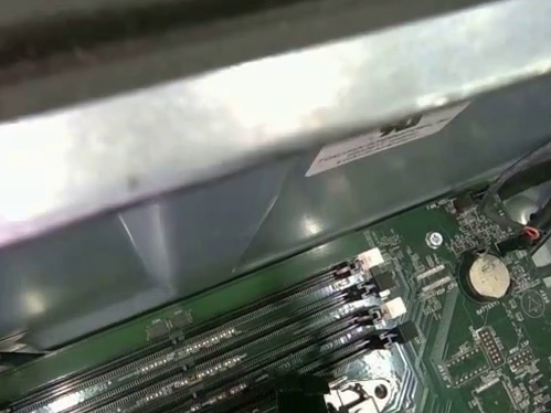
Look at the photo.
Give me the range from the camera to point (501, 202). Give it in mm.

Roughly 210 mm

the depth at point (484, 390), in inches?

Roughly 7.1 in

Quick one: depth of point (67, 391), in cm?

Roughly 14.9 cm

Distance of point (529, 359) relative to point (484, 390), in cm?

Roughly 2.7 cm

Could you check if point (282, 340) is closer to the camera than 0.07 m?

No

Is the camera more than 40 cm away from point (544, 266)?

No

